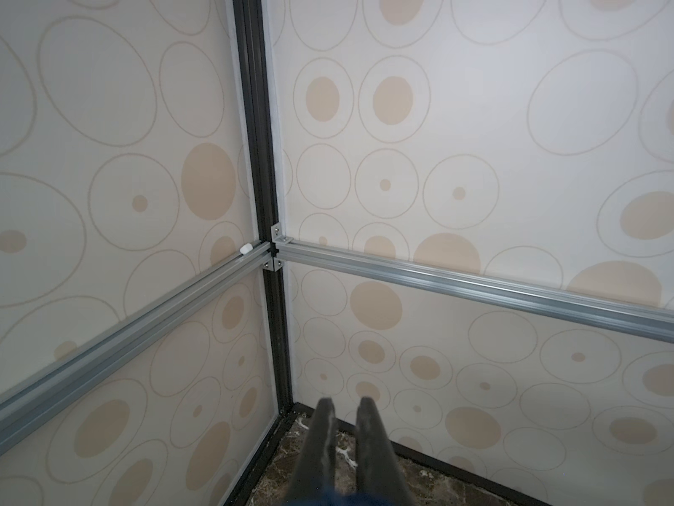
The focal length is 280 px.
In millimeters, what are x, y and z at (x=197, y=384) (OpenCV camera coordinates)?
(-229, 202, 471)

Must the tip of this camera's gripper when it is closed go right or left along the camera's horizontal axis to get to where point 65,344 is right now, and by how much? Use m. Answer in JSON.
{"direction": "left", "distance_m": 0.275}

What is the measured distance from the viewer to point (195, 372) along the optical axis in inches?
18.20

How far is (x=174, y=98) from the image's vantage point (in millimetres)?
356

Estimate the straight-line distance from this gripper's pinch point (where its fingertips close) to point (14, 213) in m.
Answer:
0.318

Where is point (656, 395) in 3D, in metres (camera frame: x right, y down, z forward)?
(0.489, 0.204, 0.417)

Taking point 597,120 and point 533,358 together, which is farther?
point 533,358

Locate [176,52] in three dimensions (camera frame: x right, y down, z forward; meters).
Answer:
(-0.194, -0.228, 0.349)

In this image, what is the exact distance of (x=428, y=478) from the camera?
1.906 ft

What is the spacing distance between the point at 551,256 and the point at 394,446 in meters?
0.518

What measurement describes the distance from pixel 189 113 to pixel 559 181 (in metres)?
0.492

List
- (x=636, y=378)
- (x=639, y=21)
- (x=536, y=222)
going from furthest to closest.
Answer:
(x=636, y=378), (x=536, y=222), (x=639, y=21)

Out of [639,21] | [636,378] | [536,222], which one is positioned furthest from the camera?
[636,378]

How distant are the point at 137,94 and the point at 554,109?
48.2cm

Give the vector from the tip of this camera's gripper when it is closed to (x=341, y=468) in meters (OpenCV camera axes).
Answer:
(0.008, 0.376, 0.503)

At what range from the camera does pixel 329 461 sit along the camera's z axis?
7.0 centimetres

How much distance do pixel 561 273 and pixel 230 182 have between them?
1.715 feet

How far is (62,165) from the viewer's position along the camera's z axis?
26.5 centimetres

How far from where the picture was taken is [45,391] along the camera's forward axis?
0.257 meters

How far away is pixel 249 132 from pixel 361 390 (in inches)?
21.93

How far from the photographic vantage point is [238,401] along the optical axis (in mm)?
588

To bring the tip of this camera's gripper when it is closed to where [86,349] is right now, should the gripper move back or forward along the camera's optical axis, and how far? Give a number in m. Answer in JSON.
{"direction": "forward", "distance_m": 0.204}

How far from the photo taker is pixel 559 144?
0.346 m

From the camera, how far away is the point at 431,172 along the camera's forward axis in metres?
0.418

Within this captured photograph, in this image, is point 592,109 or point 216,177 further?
point 216,177

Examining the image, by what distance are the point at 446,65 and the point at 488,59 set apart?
0.049 meters

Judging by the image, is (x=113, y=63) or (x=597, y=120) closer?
(x=113, y=63)
